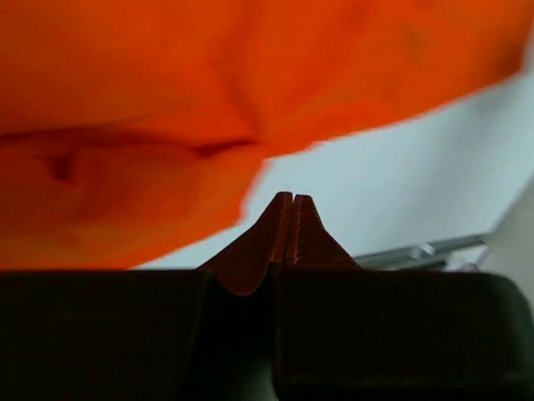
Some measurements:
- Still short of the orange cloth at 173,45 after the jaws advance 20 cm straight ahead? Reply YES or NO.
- NO
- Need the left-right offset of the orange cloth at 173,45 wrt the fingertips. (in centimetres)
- 5.8 cm to the left, approximately.
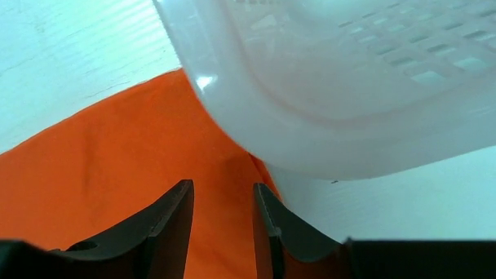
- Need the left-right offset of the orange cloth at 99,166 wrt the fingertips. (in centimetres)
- 7.6 cm to the left, approximately.
